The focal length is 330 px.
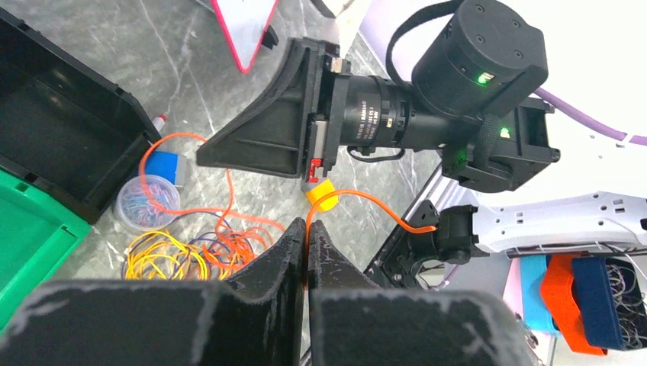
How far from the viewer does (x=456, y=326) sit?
0.103 feet

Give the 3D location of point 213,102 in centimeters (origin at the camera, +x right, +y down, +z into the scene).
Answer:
(-15.6, -11.8, 46.9)

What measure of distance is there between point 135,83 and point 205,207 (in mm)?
180

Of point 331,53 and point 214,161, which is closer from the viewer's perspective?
point 331,53

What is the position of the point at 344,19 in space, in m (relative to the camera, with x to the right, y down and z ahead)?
(0.015, -0.113, 0.224)

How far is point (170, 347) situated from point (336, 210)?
1.701 feet

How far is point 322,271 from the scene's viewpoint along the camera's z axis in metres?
0.085

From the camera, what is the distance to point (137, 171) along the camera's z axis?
1.205 feet

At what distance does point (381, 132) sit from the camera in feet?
0.831

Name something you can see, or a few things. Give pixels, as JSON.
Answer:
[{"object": "orange cable", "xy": [230, 200]}]

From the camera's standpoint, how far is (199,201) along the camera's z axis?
0.423 metres

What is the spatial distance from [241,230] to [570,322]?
742 mm

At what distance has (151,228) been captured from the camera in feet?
1.112

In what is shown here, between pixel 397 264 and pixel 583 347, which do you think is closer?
pixel 397 264

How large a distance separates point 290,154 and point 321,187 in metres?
0.257

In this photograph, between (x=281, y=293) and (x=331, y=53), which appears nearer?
(x=281, y=293)

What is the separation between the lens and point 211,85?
0.474 m

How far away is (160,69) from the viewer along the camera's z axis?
1.435 feet
